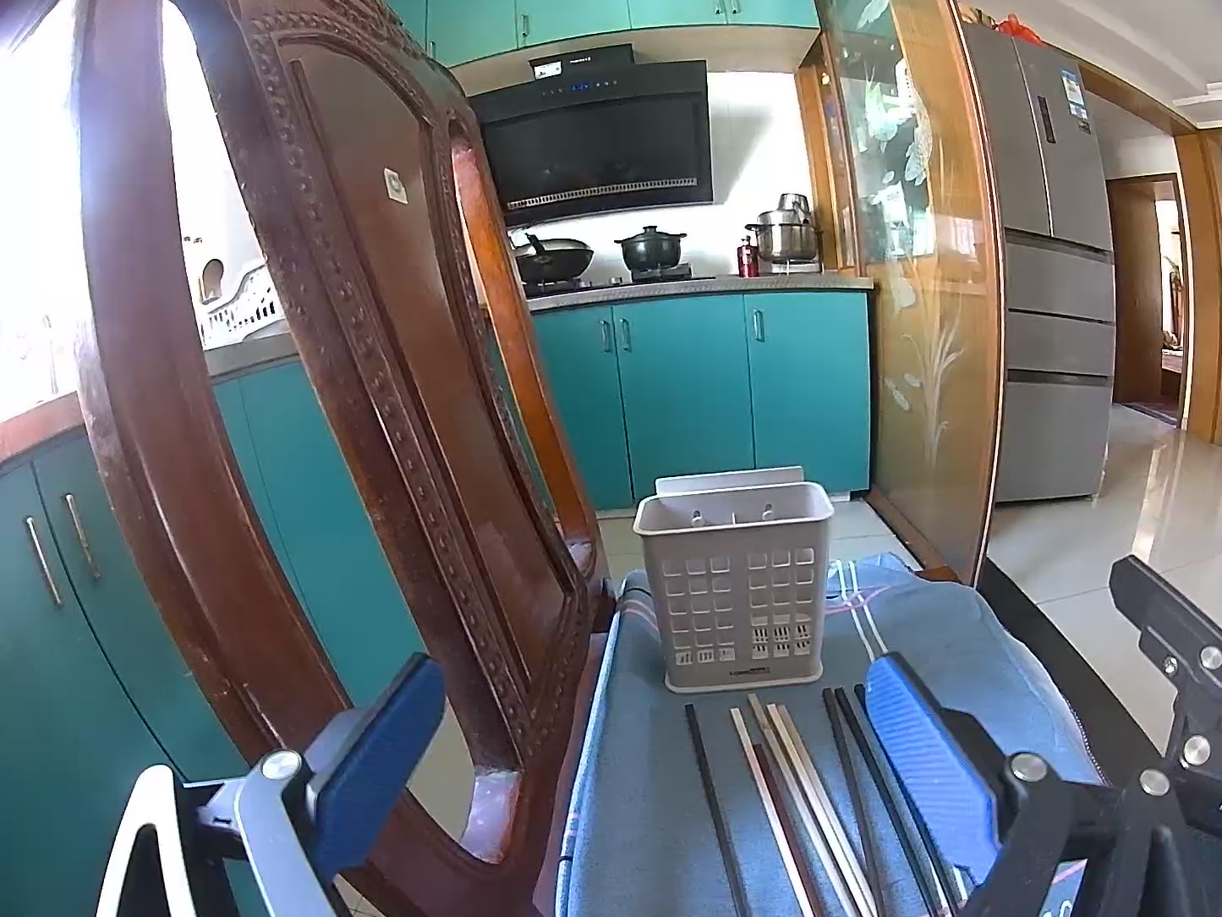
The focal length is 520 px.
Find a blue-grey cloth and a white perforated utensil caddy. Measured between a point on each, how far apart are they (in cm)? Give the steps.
Blue-grey cloth: at (644, 908), depth ≈ 23.6 cm
White perforated utensil caddy: at (734, 553), depth ≈ 36.9 cm
Offset across the image ≈ 20.8 cm
Depth offset = 36.9 - 23.6 = 13.3 cm
Straight-line distance = √(offset across the image² + depth offset²) = √(20.8² + 13.3²) = 24.7 cm
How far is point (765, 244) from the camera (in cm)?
180.1
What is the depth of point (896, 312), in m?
1.378
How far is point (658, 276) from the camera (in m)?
1.704
